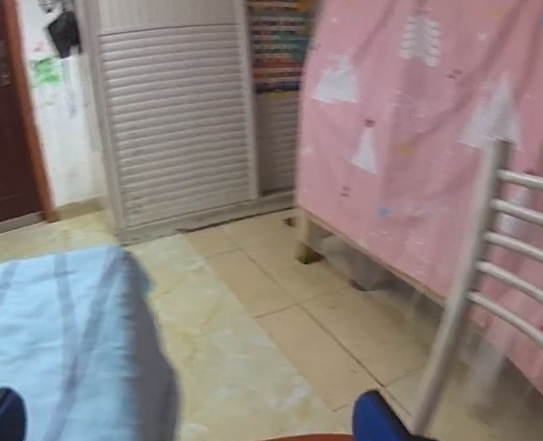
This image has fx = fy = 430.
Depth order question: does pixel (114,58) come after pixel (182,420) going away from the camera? Yes.
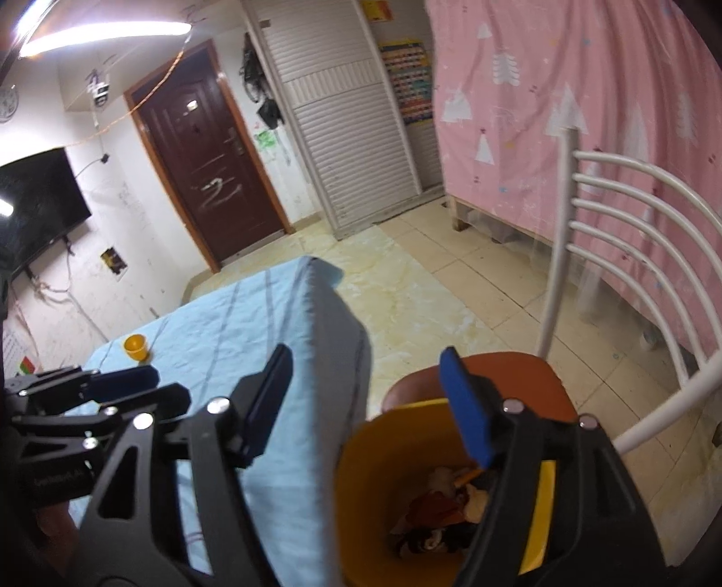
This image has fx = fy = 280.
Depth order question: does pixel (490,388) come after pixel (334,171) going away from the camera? No.
